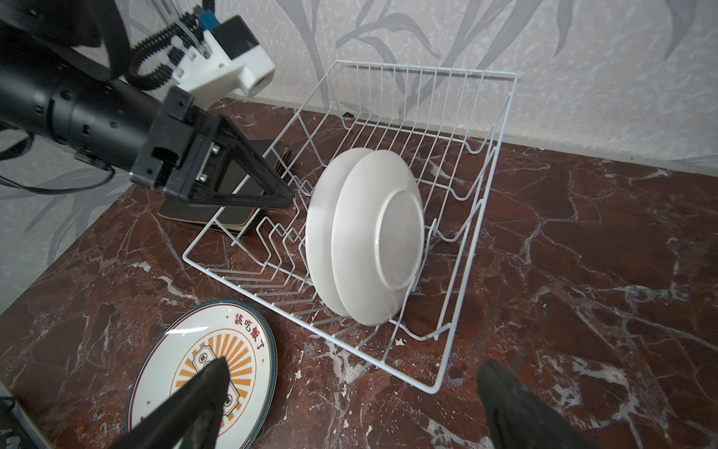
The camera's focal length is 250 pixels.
The distance between the lens and the spot at [112, 351] is 16.0 in.
The distance between the lens and the spot at [394, 52] is 19.4 in.
The distance between the lens and the spot at [379, 351] is 13.4 in.
The distance between the lens and the spot at [424, 85] is 20.2 in.
